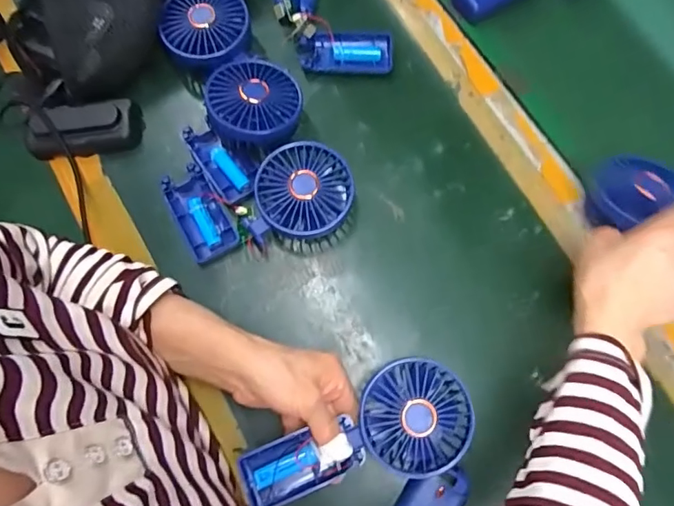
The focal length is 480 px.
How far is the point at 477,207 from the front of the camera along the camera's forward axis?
45.7 cm

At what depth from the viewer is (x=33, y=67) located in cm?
48.2

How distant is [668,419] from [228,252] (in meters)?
0.410

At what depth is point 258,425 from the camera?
0.414 meters

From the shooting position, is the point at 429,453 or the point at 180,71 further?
the point at 180,71

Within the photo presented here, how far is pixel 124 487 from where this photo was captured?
0.819ft

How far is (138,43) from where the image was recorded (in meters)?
0.485

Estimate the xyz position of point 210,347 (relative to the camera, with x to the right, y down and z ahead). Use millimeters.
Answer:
(-93, 70, 352)

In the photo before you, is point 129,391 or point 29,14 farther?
point 29,14

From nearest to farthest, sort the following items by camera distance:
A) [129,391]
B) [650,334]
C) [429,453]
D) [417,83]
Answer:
1. [129,391]
2. [429,453]
3. [650,334]
4. [417,83]

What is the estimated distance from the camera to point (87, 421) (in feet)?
0.835

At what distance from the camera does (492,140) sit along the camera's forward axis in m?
0.473

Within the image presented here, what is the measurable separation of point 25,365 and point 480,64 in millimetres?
485

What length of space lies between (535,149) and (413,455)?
30.7cm

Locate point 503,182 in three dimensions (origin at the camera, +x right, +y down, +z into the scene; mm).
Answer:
(160, -68, 458)

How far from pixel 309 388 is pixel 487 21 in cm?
43.1

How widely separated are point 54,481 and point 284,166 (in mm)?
290

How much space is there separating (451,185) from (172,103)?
30.5 cm

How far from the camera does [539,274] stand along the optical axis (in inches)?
17.44

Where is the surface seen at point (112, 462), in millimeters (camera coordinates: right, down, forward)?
(-119, 111, 252)

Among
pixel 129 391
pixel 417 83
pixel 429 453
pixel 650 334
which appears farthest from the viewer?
pixel 417 83

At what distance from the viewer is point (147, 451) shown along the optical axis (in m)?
0.280
